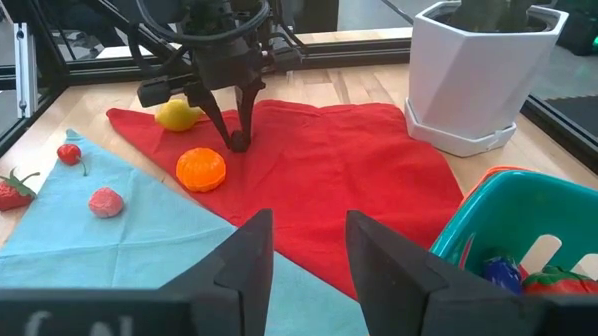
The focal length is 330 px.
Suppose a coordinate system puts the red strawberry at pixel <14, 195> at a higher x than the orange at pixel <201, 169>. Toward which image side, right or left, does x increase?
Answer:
left
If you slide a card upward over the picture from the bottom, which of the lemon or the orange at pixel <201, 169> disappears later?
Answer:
the lemon
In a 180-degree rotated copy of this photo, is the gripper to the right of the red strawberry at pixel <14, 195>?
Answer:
no
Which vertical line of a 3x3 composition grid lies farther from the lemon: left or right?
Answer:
right
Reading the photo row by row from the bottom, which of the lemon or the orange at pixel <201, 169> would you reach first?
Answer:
the orange
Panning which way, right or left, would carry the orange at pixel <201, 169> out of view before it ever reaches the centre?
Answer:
right
